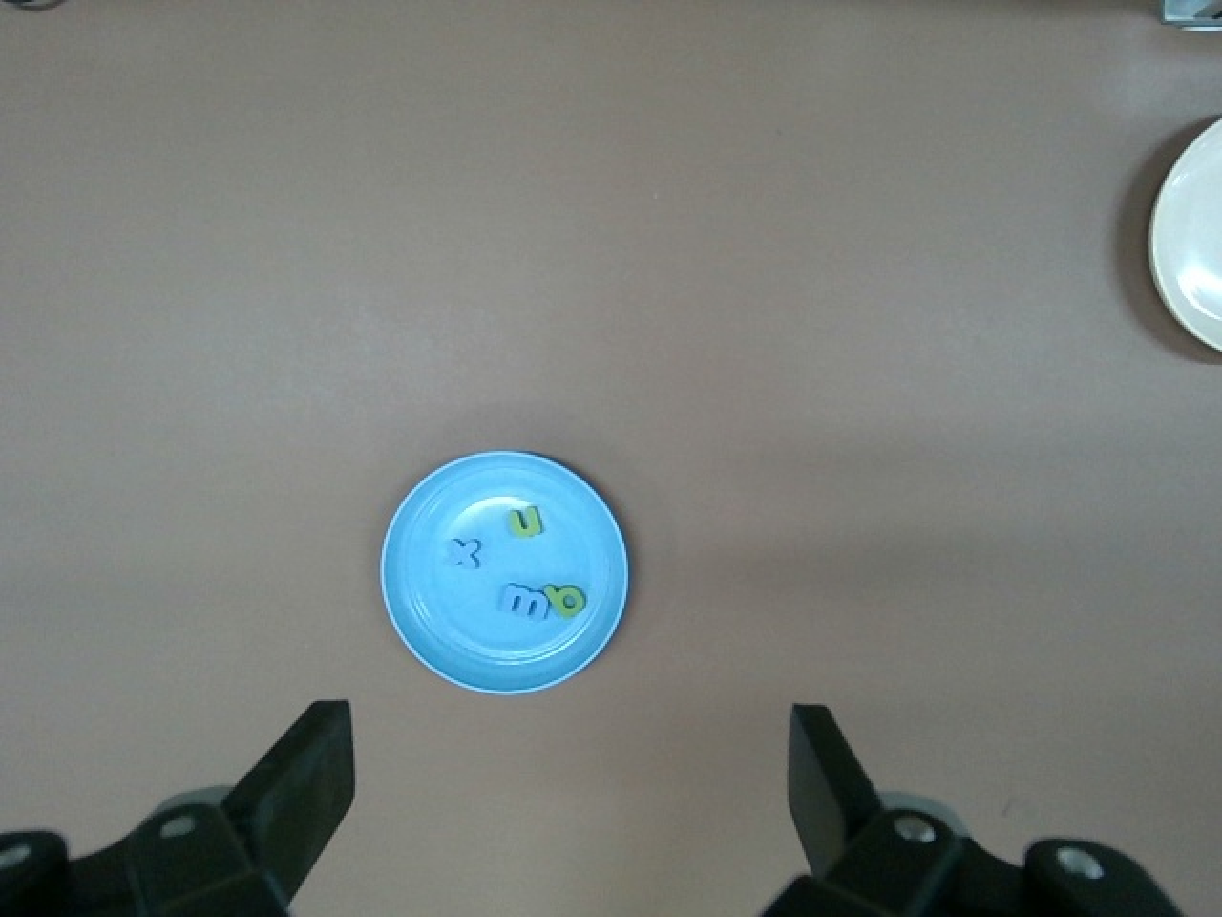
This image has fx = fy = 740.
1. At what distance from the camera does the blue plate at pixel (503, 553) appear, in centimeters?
61.6 cm from the camera.
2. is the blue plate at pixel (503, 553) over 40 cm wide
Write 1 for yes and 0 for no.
0
